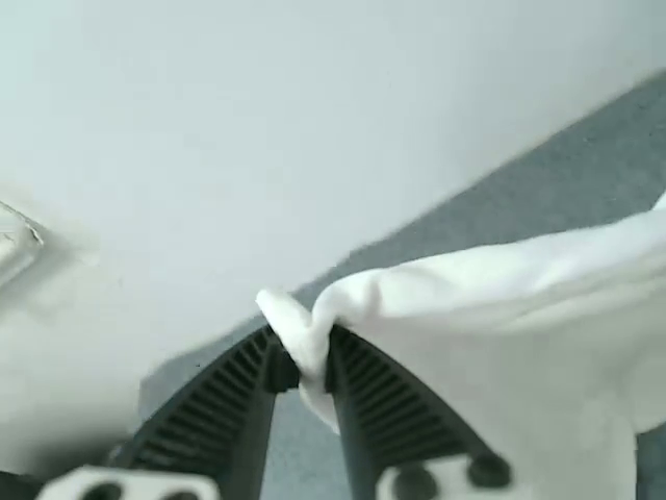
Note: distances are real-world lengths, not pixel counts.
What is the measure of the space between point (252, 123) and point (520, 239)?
0.930ft

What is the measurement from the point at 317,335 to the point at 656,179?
426 mm

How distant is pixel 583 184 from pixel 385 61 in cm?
22.6

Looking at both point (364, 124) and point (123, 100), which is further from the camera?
point (364, 124)

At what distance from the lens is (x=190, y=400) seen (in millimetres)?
95

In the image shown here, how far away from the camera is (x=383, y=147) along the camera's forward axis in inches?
19.29

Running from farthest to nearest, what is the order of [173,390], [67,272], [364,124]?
1. [173,390]
2. [67,272]
3. [364,124]

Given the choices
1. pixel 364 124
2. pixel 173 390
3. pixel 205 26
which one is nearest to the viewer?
pixel 205 26

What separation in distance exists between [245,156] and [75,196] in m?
0.17

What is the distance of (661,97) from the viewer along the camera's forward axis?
0.47 metres

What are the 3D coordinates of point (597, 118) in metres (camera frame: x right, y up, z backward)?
(0.280, 0.139, -0.496)

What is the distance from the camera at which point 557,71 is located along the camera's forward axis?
1.541ft

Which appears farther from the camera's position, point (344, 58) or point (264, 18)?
point (344, 58)

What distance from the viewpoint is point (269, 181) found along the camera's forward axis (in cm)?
49.1

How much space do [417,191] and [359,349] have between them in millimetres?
443

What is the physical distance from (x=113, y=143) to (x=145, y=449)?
0.41 metres

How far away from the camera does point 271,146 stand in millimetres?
464

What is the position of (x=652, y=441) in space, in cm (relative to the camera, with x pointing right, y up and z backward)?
(21.6, -12.8, -31.5)

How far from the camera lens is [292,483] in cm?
45.2

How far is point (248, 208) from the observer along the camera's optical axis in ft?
1.67

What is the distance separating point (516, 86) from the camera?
18.63 inches

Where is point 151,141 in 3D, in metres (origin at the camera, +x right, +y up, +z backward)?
(-0.167, 0.102, -0.437)

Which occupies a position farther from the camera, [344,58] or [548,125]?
[548,125]
